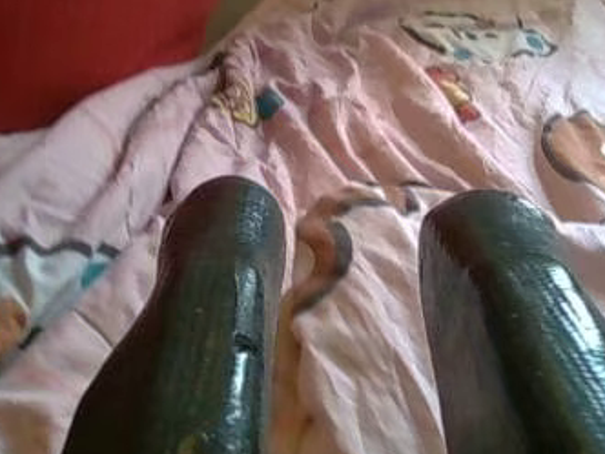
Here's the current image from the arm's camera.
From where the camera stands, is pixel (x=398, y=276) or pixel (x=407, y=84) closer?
Pixel (x=398, y=276) sits closer.
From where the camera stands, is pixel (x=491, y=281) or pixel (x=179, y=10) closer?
Pixel (x=491, y=281) sits closer.
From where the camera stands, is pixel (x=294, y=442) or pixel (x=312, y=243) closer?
Pixel (x=294, y=442) sits closer.
